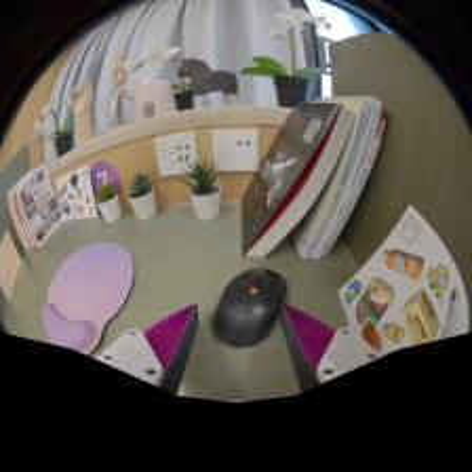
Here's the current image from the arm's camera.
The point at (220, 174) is 6.9 cm above the tabletop.
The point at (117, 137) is 19.2 cm above the tabletop.
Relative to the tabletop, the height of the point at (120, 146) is 16.6 cm.
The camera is 20.1 cm above the tabletop.
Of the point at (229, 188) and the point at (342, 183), the point at (229, 188) is lower.
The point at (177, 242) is 0.0 cm above the tabletop.
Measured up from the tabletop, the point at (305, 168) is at 14.0 cm.
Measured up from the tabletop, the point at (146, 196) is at 5.4 cm.
